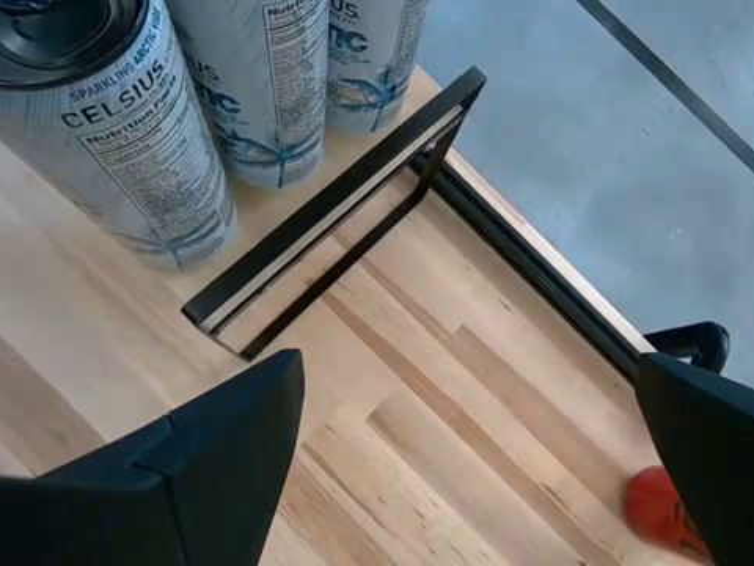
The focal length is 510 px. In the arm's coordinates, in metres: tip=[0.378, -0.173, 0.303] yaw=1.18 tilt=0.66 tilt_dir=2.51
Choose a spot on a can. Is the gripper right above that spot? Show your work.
Can: pixel (65, 71)
Spot straight below the gripper: (377, 413)
Error right in the picture ≈ -0.098 m
Error up in the picture ≈ 0.067 m
Picture right, in the arm's axes = (cos(yaw), sin(yaw)) = (cos(1.18), sin(1.18)) = (0.381, 0.925)
Picture up, in the arm's axes = (-sin(yaw), cos(yaw)) = (-0.925, 0.381)
Move = error right × picture right + error up × picture up = -0.098 × (0.381, 0.925) + 0.067 × (-0.925, 0.381) = (-0.099, -0.065) m
New position = tip + move = (0.378, -0.173) + (-0.099, -0.065) = (0.279, -0.238) m
Length of the move = √((-0.099)² + (-0.065)²) = 0.118 m
Lined up (within 0.02 m)? 0.118 ≥ 0.02, so no
